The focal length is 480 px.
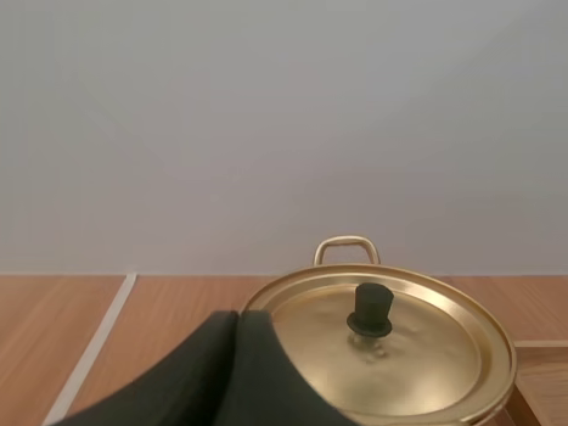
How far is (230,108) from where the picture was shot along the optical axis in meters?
0.445

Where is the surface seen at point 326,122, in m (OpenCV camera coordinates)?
(0.041, -0.086, 0.450)

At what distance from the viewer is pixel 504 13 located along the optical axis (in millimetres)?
414

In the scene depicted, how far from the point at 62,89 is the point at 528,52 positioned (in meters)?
0.427

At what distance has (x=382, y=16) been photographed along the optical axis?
414 mm

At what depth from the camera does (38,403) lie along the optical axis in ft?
1.088

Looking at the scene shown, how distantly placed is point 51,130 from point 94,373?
231 millimetres

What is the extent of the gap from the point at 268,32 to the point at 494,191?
0.272m

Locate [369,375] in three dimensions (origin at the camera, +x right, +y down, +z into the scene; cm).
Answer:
(4.7, 8.9, 25.6)

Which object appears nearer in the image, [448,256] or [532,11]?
[532,11]

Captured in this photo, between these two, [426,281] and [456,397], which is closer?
[456,397]

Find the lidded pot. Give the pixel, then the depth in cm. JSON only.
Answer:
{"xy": [436, 358], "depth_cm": 27.0}

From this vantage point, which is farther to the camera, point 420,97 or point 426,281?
point 420,97

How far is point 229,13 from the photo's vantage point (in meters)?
0.413

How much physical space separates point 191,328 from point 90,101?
22.7 centimetres

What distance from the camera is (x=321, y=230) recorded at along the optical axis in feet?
1.611

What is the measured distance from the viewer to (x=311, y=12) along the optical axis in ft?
1.356

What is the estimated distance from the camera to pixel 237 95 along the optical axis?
0.440m
